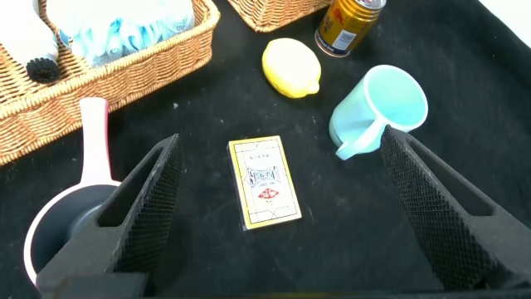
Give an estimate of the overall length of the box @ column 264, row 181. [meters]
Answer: 0.096 meters
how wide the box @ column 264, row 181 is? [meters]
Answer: 0.062 meters
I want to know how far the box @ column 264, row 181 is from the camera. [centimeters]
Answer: 29.1 centimeters
